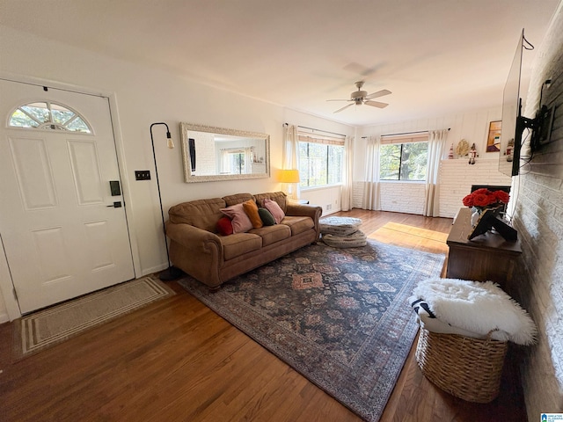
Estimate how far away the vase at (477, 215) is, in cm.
214.1
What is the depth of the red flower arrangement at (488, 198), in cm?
191.0
